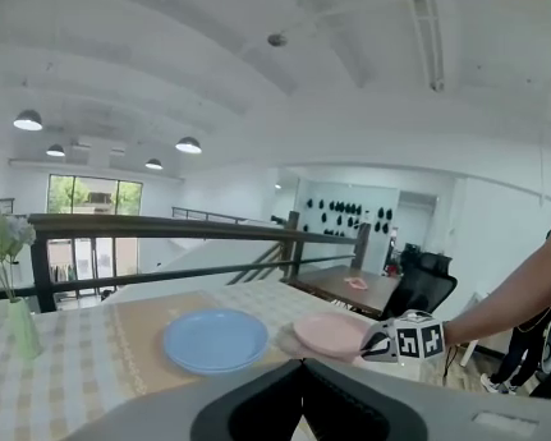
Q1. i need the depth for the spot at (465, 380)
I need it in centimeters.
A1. Its depth is about 94.3 centimeters.

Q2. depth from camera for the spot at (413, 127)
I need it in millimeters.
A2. 2341 millimeters.

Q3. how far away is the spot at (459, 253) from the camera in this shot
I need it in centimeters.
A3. It's roughly 198.6 centimeters from the lens.

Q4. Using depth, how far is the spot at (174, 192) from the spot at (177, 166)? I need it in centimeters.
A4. 70.3 centimeters

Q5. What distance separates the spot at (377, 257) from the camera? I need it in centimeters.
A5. Close to 396.1 centimeters.

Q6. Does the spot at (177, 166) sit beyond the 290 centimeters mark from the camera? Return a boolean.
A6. True

